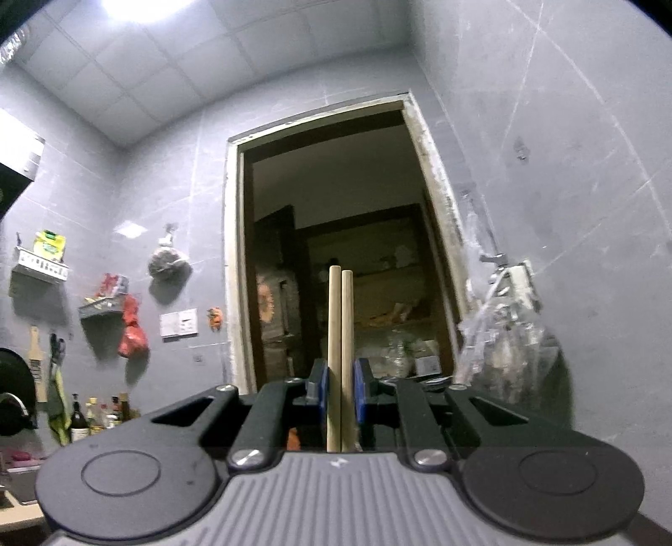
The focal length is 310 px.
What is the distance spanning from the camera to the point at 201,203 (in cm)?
110.7

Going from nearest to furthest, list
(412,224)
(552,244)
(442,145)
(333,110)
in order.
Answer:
(552,244), (442,145), (333,110), (412,224)

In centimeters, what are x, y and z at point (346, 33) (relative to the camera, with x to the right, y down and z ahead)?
(2.3, -113.3, 101.6)

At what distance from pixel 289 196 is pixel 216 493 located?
2.043 m

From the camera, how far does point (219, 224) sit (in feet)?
3.491

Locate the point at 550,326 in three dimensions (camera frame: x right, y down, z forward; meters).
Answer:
(0.455, 0.075, 0.566)

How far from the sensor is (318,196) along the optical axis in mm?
2031

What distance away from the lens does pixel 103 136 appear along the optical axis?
3.892ft

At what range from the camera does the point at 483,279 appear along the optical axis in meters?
0.728

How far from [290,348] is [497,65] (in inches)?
63.79

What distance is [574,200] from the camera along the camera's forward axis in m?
0.388

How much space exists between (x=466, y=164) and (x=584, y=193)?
0.610 meters

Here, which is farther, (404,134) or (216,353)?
(404,134)

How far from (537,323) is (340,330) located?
528 mm

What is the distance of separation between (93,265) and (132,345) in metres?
0.538

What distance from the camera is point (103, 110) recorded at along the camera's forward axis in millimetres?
1042

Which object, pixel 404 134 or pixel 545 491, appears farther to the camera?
pixel 404 134

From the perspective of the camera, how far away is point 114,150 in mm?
1283

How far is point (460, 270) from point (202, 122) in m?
1.319

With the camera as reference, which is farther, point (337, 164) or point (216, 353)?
point (337, 164)

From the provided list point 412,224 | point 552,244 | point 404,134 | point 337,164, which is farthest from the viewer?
point 412,224

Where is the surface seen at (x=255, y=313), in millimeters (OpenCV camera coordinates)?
(-303, 73, 1081)

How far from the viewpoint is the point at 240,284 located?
1027 millimetres
